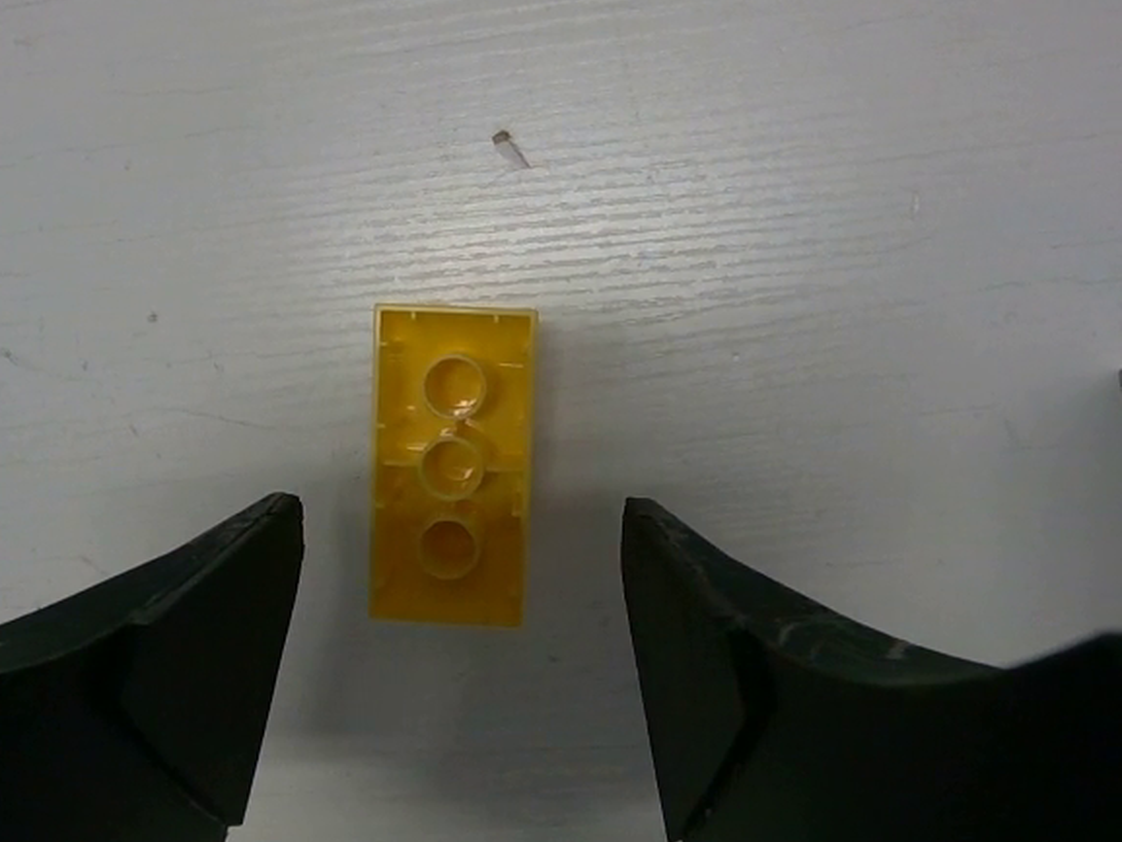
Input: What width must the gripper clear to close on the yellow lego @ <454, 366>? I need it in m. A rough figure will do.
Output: 0.03
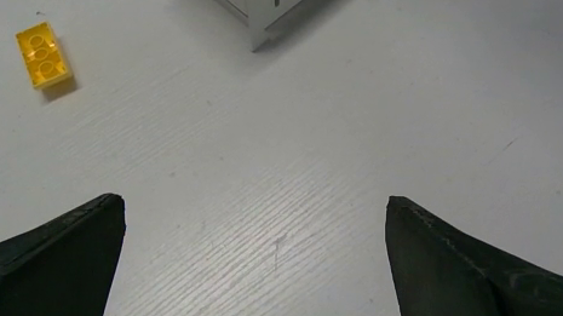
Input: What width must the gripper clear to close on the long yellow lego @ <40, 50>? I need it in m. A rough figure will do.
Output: 0.03
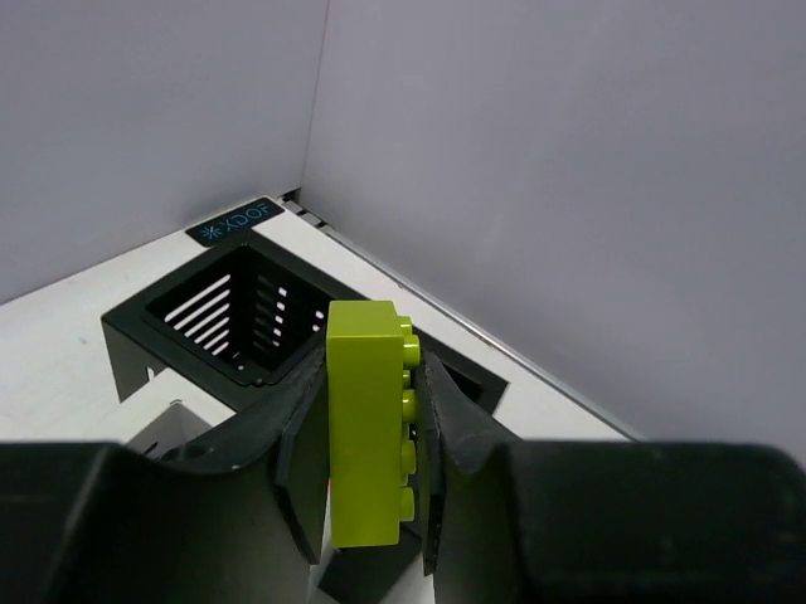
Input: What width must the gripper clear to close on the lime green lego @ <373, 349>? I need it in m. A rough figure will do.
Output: 0.02
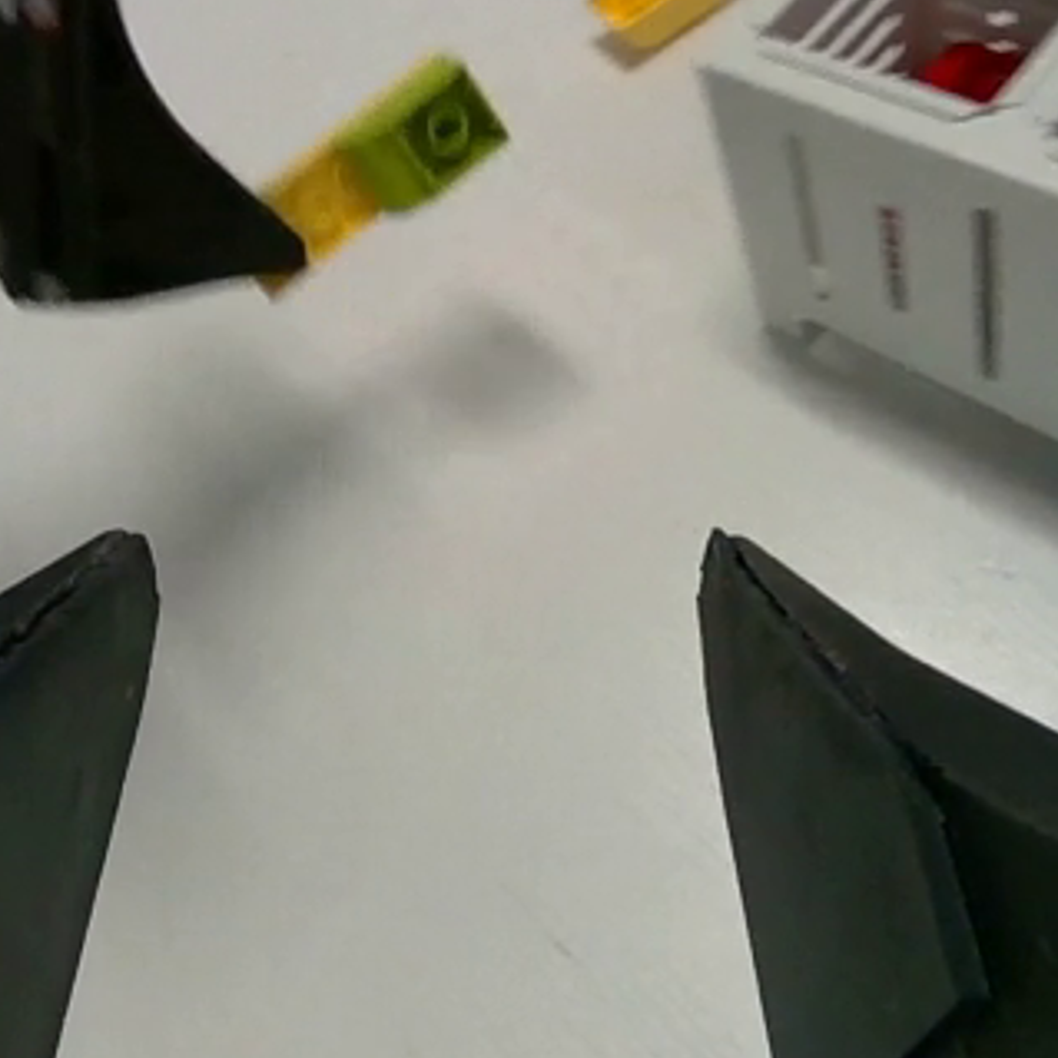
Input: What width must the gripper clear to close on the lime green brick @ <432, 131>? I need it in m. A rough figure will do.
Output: 0.05
